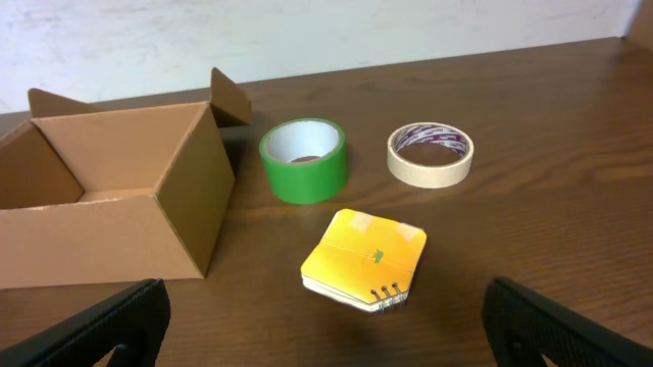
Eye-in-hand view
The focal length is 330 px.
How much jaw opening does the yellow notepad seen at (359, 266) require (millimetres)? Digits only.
79
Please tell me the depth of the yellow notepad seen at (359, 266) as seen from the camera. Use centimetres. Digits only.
26
